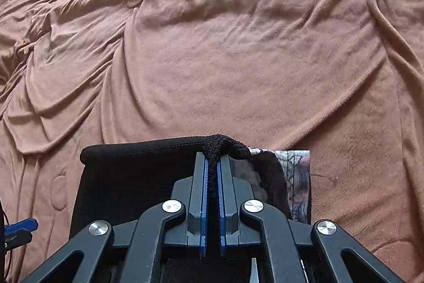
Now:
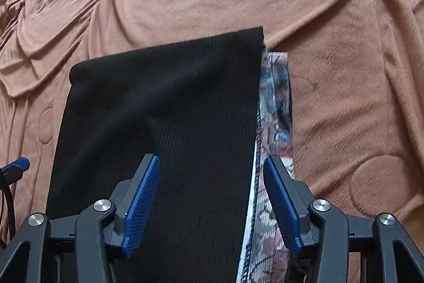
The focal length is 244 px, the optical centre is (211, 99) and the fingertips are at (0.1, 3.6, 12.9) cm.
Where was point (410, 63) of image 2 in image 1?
out of view
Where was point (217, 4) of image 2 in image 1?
[237, 86]
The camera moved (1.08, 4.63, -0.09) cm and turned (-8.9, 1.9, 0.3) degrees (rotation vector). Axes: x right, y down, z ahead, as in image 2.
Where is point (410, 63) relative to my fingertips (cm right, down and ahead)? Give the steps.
Match in image 1: out of view, so can't triangulate
Depth ≈ 14.5 cm
Right of the camera ≈ 16.0 cm
Down from the camera ≈ -2.9 cm
Offset = (right, down, depth) - fingertips = (16.0, -2.9, 14.5) - (0.1, 3.6, 12.9) = (15.9, -6.5, 1.6) cm
If I closed now, would that point be between the fingertips? no
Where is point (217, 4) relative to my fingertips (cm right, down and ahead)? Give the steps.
Match in image 1: (237, 86)
Lens distortion: too large to triangulate
Depth ≈ 23.1 cm
Right of the camera ≈ 0.5 cm
Down from the camera ≈ -9.5 cm
Offset = (right, down, depth) - fingertips = (0.5, -9.5, 23.1) - (0.1, 3.6, 12.9) = (0.4, -13.1, 10.2) cm
If I closed now, would that point be between the fingertips? no
